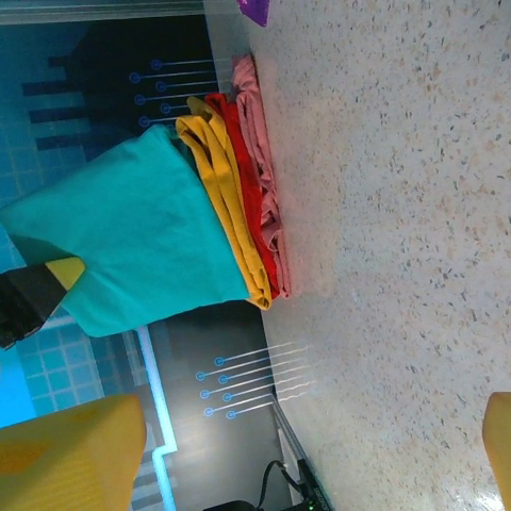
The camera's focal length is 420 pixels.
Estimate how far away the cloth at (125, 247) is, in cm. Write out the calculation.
Actual size ≈ 17.3 cm
Opposite edges: (82, 169), (164, 318)
Size in pixels = √((164 − 82)² + (318 − 169)²) = 170 px
Distance from the camera = focal length × actual size ÷ size in pixels = 420 × 17.3 ÷ 170 = 42.7 cm
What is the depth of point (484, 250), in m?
0.146
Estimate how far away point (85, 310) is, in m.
0.440
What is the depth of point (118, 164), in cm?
40.3
